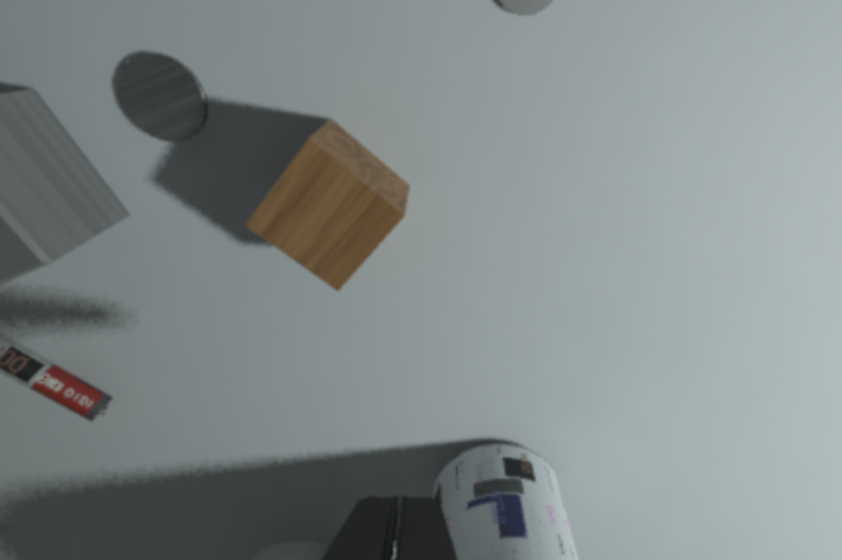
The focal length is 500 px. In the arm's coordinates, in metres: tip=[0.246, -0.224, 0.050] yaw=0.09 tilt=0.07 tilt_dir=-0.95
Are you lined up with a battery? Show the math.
Battery: pixel (39, 374)
Going straight down, the gripper lands at: (414, 317)
Error right in the picture ≈ -0.130 m
Error up in the picture ≈ -0.018 m
Picture right, in the arm's axes = (cos(yaw), sin(yaw)) = (cos(0.09), sin(0.09)) = (0.996, 0.090)
Picture up, in the arm's axes = (-sin(yaw), cos(yaw)) = (-0.090, 0.996)
Move = error right × picture right + error up × picture up = -0.130 × (0.996, 0.090) + (-0.018) × (-0.090, 0.996) = (-0.128, -0.030) m
New position = tip + move = (0.246, -0.224) + (-0.128, -0.030) = (0.118, -0.254) m
Distance to move = √((-0.128)² + (-0.030)²) = 0.131 m
Lined up (within 0.02 m)? 0.131 ≥ 0.02, so no
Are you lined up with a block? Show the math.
Block: pixel (332, 206)
Going straight down, the gripper lands at: (414, 317)
Error right in the picture ≈ -0.020 m
Error up in the picture ≈ 0.050 m
Picture right, in the arm's axes = (cos(yaw), sin(yaw)) = (cos(0.09), sin(0.09)) = (0.996, 0.090)
Picture up, in the arm's axes = (-sin(yaw), cos(yaw)) = (-0.090, 0.996)
Move = error right × picture right + error up × picture up = -0.020 × (0.996, 0.090) + 0.050 × (-0.090, 0.996) = (-0.024, 0.048) m
New position = tip + move = (0.246, -0.224) + (-0.024, 0.048) = (0.222, -0.176) m
Distance to move = √((-0.024)² + 0.048²) = 0.054 m
Lined up (within 0.02 m)? 0.054 ≥ 0.02, so no
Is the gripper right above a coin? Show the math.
Coin: pixel (161, 97)
Going straight down, the gripper lands at: (414, 317)
Error right in the picture ≈ -0.069 m
Error up in the picture ≈ 0.071 m
Picture right, in the arm's axes = (cos(yaw), sin(yaw)) = (cos(0.09), sin(0.09)) = (0.996, 0.090)
Picture up, in the arm's axes = (-sin(yaw), cos(yaw)) = (-0.090, 0.996)
Move = error right × picture right + error up × picture up = -0.069 × (0.996, 0.090) + 0.071 × (-0.090, 0.996) = (-0.075, 0.065) m
New position = tip + move = (0.246, -0.224) + (-0.075, 0.065) = (0.171, -0.159) m
Distance to move = √((-0.075)² + 0.065²) = 0.099 m
Lined up (within 0.02 m)? 0.099 ≥ 0.02, so no
